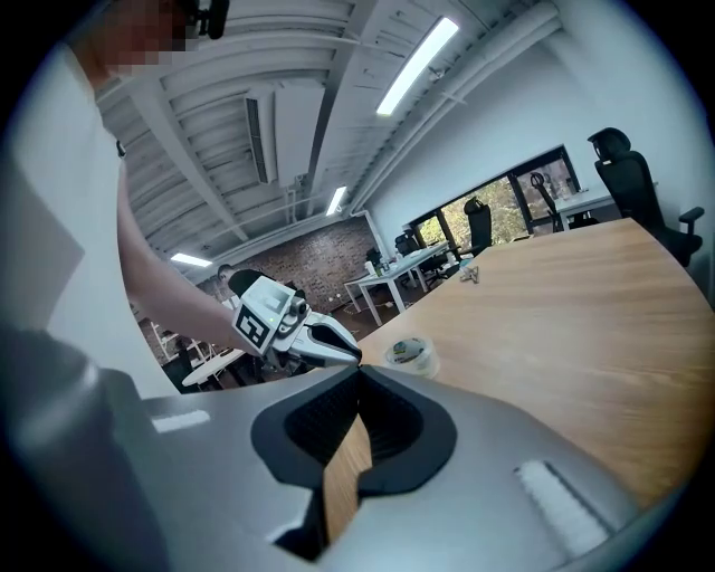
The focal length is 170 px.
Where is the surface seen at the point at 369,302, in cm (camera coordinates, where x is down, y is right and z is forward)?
(27.1, 14.8, 236.4)

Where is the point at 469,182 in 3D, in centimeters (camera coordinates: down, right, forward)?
(-154.4, 170.8, 210.6)

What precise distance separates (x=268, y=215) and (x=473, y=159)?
3.789 metres

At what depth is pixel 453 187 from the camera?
237.1 cm

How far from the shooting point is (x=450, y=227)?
9.545 ft

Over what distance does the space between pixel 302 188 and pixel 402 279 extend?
2.830 metres

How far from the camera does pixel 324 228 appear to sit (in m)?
4.286

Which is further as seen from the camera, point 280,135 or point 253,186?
point 253,186

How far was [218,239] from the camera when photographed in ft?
9.427

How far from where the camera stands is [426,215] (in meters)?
3.154

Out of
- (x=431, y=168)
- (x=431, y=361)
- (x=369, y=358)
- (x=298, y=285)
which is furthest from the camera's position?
(x=298, y=285)

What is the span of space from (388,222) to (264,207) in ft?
9.484

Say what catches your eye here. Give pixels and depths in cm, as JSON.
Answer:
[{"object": "roll", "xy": [411, 355], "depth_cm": 29.6}]

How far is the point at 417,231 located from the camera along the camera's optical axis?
3.617 meters

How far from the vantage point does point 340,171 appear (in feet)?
9.630

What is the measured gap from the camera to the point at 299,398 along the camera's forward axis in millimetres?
63

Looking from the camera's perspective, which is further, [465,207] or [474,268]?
[465,207]

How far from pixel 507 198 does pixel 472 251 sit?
1.401 meters
